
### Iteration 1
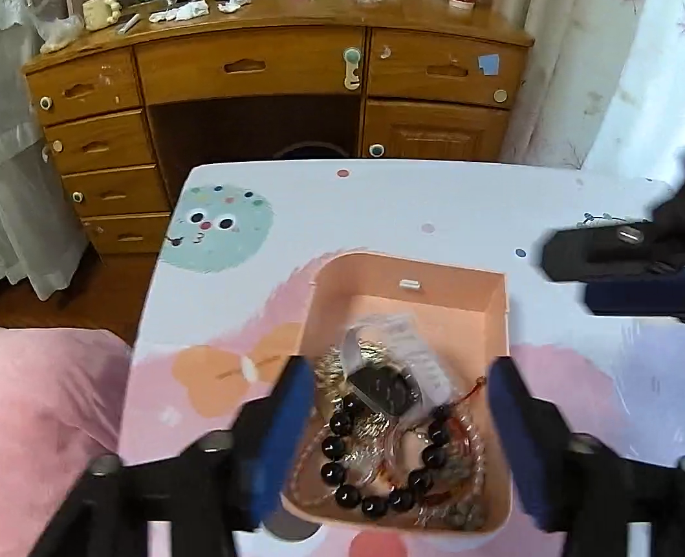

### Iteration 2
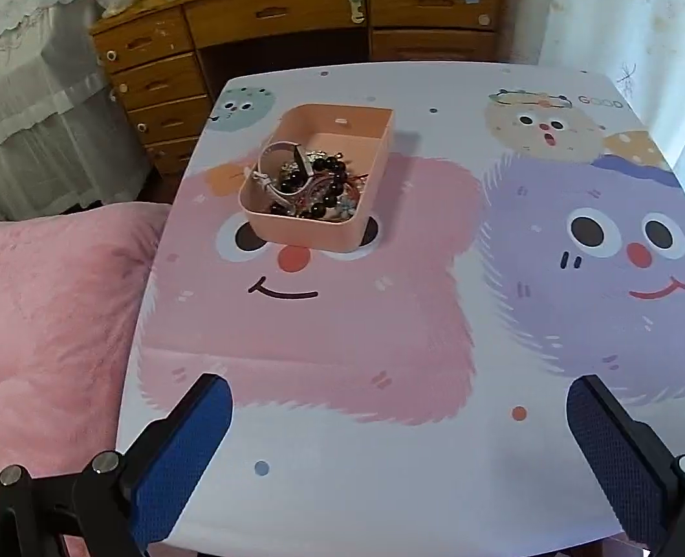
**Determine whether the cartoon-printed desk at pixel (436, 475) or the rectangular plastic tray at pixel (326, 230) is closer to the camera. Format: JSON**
{"value": "cartoon-printed desk"}

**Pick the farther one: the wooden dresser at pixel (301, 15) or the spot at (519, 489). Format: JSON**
{"value": "wooden dresser at pixel (301, 15)"}

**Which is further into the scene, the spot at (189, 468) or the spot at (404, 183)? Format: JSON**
{"value": "spot at (404, 183)"}

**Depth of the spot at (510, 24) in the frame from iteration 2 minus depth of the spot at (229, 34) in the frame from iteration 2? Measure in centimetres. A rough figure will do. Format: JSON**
{"value_cm": -14}

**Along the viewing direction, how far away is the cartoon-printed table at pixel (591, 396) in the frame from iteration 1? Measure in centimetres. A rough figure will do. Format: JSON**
{"value_cm": 25}

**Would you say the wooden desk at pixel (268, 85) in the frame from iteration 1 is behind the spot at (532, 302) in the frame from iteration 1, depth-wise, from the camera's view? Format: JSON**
{"value": true}

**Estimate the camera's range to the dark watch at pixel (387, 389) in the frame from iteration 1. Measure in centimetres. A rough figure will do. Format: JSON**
{"value_cm": 23}

